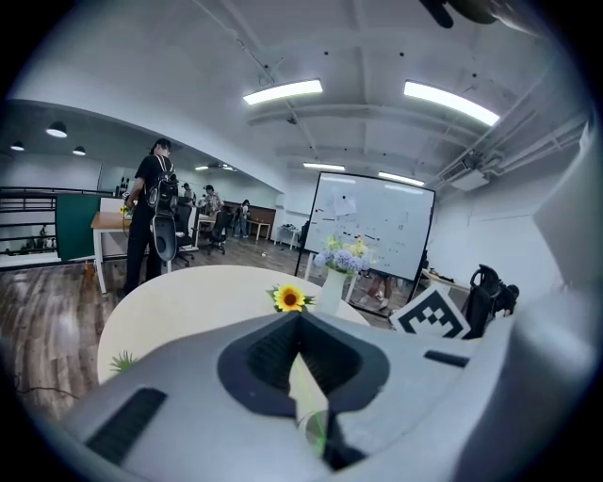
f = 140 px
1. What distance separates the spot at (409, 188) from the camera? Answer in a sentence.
The spot at (409, 188) lies at roughly 1.081 m from the camera.
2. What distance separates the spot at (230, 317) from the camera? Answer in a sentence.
The spot at (230, 317) lies at roughly 0.432 m from the camera.
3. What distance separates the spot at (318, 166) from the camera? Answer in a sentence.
The spot at (318, 166) lies at roughly 3.608 m from the camera.
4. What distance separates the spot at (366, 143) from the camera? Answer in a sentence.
The spot at (366, 143) lies at roughly 2.745 m from the camera.
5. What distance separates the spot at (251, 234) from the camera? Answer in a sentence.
The spot at (251, 234) lies at roughly 5.375 m from the camera.
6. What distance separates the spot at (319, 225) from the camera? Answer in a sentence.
The spot at (319, 225) lies at roughly 1.459 m from the camera.
